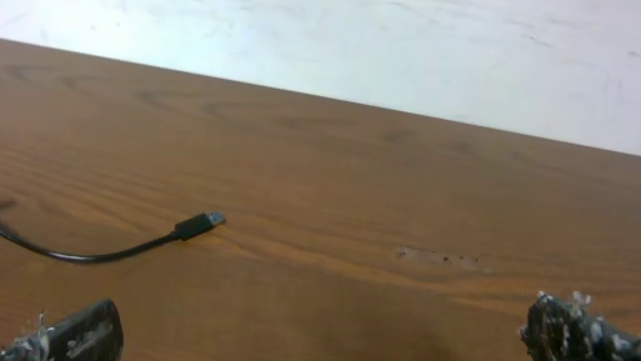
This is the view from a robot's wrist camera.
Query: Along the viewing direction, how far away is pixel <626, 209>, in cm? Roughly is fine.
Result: Estimated at 44 cm.
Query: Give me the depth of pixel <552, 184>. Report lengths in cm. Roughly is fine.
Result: 46 cm or so.
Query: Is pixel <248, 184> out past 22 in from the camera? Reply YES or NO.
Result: NO
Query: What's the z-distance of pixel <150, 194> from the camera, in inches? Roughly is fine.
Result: About 14 in from the camera.
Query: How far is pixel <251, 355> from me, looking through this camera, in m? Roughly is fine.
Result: It's 0.25 m away.
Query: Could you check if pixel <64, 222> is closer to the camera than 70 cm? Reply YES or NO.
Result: YES
